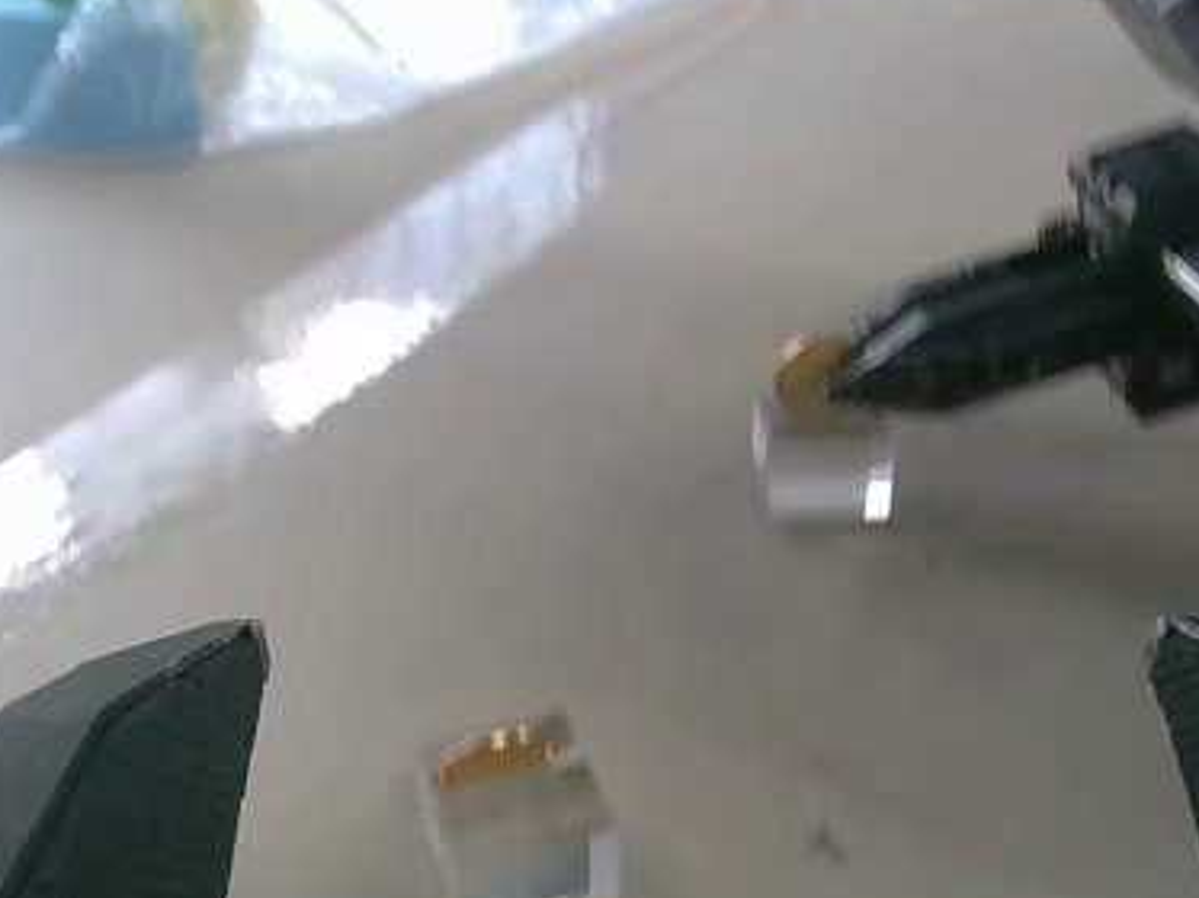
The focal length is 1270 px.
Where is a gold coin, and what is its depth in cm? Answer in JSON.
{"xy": [809, 360], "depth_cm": 31.0}
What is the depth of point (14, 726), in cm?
7.5
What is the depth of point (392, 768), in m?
0.250
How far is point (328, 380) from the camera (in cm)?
36.1
